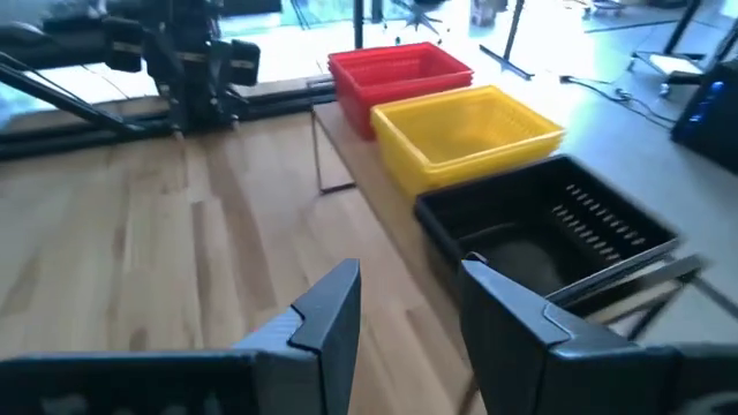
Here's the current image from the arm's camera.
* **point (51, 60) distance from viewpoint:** 0.869m
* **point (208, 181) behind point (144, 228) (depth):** 0.086m
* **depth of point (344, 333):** 0.074m
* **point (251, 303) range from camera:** 0.453m
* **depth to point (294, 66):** 1.000m
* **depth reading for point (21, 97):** 0.774m
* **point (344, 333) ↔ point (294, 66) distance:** 1.033m
